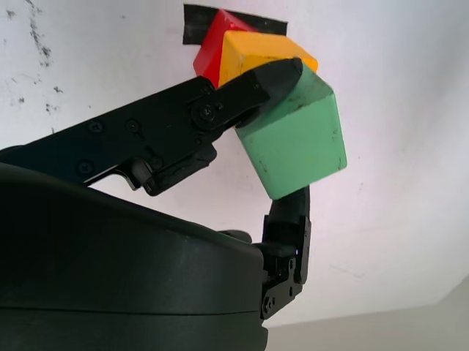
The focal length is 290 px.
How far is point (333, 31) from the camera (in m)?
0.249
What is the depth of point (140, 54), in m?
0.228
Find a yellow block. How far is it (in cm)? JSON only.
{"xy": [246, 50], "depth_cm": 15.3}
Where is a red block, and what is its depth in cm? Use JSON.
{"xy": [207, 60], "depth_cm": 20.4}
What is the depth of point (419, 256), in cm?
55.7
